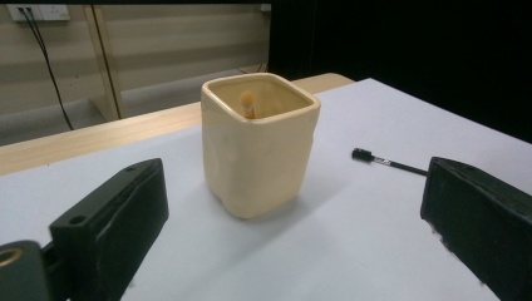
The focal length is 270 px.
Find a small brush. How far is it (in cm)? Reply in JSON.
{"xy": [360, 153], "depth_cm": 35.8}
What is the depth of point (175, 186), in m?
0.283
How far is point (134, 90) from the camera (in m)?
1.615
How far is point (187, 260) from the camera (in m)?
0.218
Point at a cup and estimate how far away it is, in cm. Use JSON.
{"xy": [257, 147], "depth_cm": 20.0}
